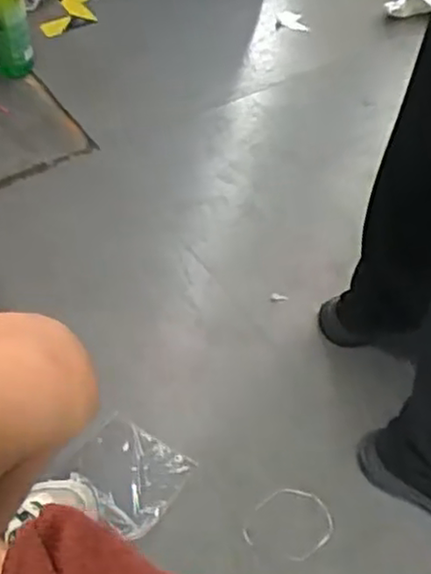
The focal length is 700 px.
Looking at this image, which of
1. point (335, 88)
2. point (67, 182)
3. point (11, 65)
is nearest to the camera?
point (67, 182)

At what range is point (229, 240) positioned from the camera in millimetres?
1176

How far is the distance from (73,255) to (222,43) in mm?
705

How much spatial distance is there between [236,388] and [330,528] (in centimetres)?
23.1

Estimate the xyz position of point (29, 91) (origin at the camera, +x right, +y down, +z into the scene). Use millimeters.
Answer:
(-356, -373, 1322)

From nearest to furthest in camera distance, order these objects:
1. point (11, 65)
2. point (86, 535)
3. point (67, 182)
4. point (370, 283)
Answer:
point (86, 535) → point (370, 283) → point (67, 182) → point (11, 65)

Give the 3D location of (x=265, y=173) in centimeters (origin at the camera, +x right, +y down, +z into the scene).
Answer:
(9.0, -20.4, 127.1)

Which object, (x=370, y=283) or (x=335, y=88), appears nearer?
(x=370, y=283)

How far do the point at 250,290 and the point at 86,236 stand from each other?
0.28 metres

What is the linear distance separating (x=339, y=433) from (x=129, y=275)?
1.311 feet

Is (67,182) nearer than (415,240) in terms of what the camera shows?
No

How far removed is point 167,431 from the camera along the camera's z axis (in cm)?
96.6

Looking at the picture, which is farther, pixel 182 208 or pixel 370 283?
pixel 182 208

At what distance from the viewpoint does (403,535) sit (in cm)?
91.4

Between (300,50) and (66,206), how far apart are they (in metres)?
0.69

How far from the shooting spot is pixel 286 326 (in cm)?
110.5

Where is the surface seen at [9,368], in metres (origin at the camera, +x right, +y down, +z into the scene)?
(-0.128, 0.051, 0.424)

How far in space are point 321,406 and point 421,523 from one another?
0.20 m

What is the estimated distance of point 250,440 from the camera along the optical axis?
97.0 centimetres

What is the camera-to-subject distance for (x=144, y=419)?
0.97 m

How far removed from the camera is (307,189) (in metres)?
1.26

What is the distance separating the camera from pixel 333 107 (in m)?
1.43

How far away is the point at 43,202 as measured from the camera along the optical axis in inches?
44.78
